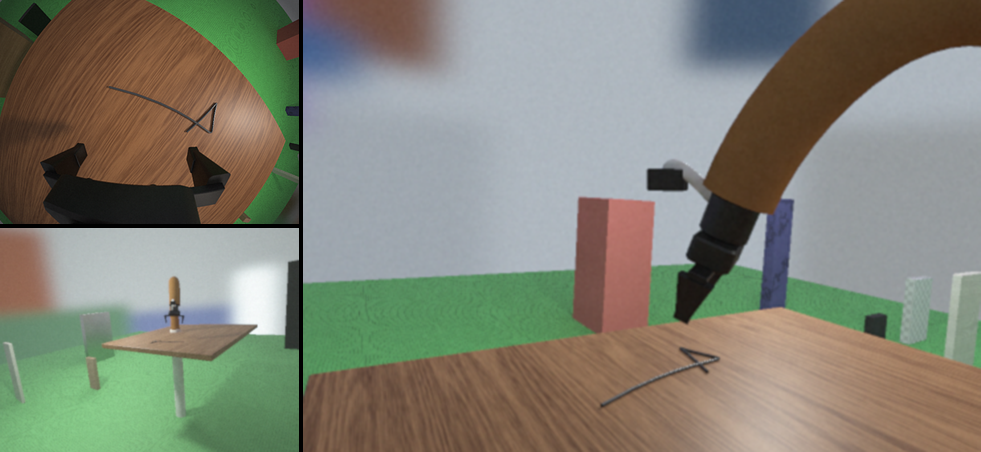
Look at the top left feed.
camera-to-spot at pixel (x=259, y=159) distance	0.250 m
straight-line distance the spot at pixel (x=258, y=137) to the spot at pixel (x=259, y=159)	0.072 m
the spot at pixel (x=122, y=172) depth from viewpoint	0.218 m
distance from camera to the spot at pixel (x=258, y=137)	0.247 m
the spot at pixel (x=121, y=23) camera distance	0.214 m
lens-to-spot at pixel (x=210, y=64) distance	0.231 m
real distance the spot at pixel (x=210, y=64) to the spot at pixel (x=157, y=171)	0.236 m
